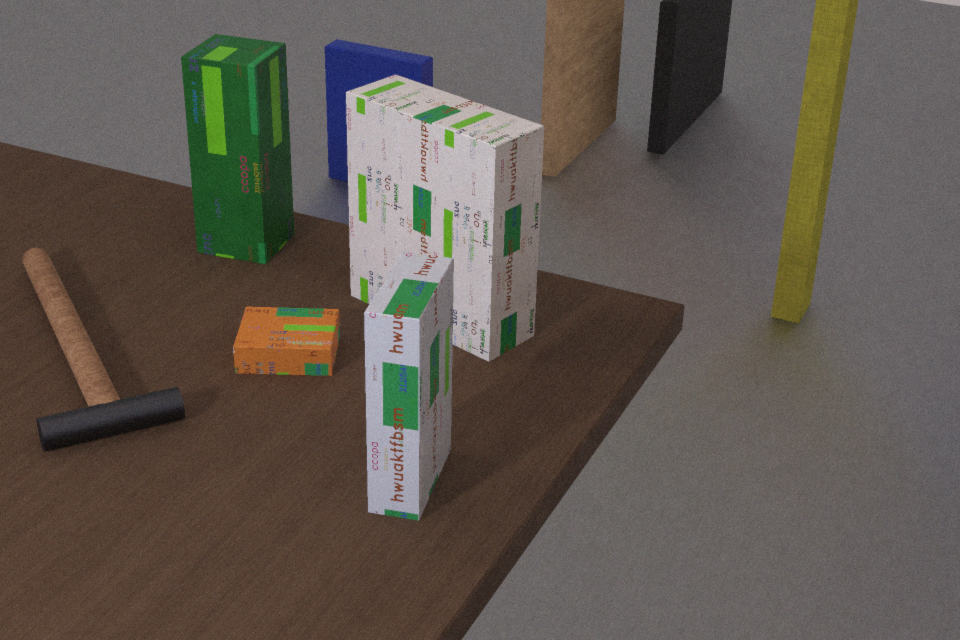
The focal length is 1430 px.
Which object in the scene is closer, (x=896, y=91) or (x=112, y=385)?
(x=112, y=385)

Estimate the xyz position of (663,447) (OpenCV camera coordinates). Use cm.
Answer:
(34.7, 24.1, 270.1)

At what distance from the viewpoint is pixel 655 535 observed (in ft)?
8.10

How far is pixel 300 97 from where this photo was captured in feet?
13.90

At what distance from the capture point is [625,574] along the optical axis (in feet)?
7.80

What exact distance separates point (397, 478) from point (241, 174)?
0.44 m

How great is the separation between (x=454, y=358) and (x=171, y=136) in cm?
289.2

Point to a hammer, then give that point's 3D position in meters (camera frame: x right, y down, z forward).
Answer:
[90,374], at (-0.316, 0.044, 1.157)

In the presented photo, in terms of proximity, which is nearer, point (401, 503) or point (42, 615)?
point (42, 615)

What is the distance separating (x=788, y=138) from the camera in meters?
4.05

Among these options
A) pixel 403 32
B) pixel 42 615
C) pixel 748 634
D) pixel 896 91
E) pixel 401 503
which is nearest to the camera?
pixel 42 615

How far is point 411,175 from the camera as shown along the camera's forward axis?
1.22m

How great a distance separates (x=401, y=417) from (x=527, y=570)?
1.43 meters

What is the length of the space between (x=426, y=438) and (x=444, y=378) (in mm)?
55

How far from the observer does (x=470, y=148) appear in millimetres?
1156

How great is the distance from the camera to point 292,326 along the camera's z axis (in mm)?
1227

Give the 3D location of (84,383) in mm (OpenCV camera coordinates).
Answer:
(-320, 51, 1153)

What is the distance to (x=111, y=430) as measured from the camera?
3.653ft
